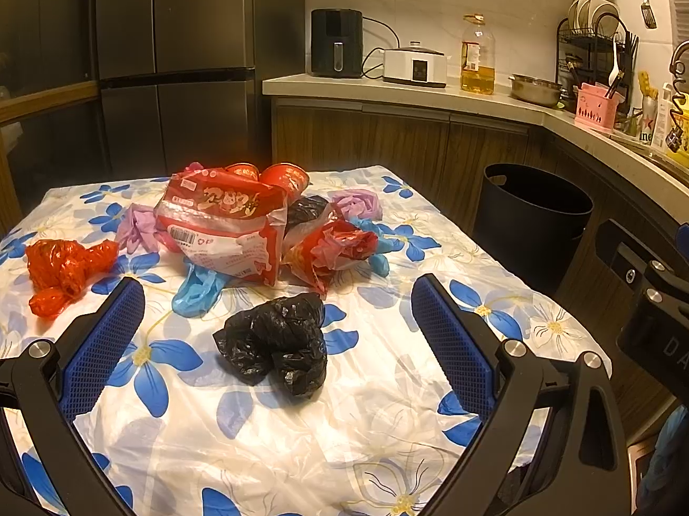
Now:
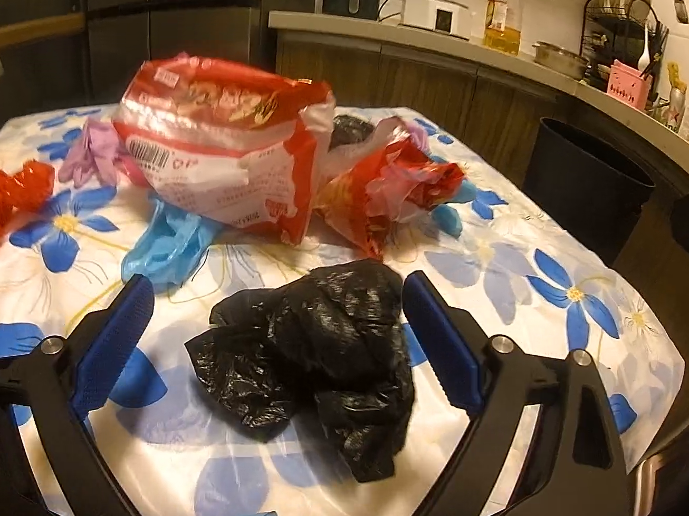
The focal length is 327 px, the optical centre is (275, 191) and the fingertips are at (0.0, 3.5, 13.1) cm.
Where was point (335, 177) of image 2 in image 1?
[293, 246]
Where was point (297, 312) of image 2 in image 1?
[262, 316]
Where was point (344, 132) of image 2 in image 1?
[305, 213]
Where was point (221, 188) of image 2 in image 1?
[227, 256]
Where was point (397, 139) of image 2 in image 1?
[330, 221]
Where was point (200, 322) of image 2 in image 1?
[218, 328]
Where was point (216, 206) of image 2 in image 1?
[225, 266]
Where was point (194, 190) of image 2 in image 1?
[212, 257]
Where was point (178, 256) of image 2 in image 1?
[205, 295]
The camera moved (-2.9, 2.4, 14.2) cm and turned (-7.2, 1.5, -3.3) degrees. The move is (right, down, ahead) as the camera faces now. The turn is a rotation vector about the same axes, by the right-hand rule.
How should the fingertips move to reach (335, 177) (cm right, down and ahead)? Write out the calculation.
In image 1: (293, 246)
Lens distortion: small
Without the rotation = (293, 246) rotated by (7.2, -1.5, 3.3) degrees = (282, 205)
Parallax in x = 282 − 335 = -53 px
Pixels from centre = 282 − 275 = 7 px
Depth = (focal length × move right − pixels from centre × move ahead) ÷ parallax = (327 × (-2.9) − 7 × 14.2) ÷ (-53) = (-948.3 − 99.4) ÷ (-53) = -1047.7 ÷ (-53) = 19.8 cm
Right of the camera = (x − centre x) × depth ÷ focal length = (335 − 275) × 19.8 ÷ 327 = 3.6 cm
Down from the camera = (y − centre y) × depth ÷ focal length = (177 − 191) × 19.8 ÷ 327 = -0.8 cm
Offset = (right, down, depth) − fingertips = (3.6, -0.8, 19.8) − (0.0, 3.5, 13.1) = (3.6, -4.3, 6.7) cm
Between the fingers? no
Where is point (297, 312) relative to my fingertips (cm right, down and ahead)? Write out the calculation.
In image 1: (262, 316)
Lens distortion: too large to triangulate
Depth ≈ 10.5 cm
Right of the camera ≈ 0.7 cm
Down from the camera ≈ 4.1 cm
Offset = (right, down, depth) − fingertips = (0.7, 4.1, 10.5) − (0.0, 3.5, 13.1) = (0.7, 0.6, -2.6) cm
Between the fingers? maybe
